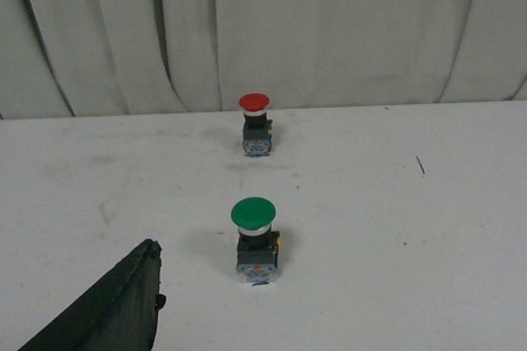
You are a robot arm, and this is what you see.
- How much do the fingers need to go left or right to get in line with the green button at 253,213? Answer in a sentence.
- To line the gripper up with the green button at 253,213, it needs to move 4.4 centimetres left.
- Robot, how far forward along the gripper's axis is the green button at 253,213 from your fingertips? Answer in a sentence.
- Ignoring sideways offset, the green button at 253,213 is ahead of the fingertips along the tool axis by 23.2 centimetres.
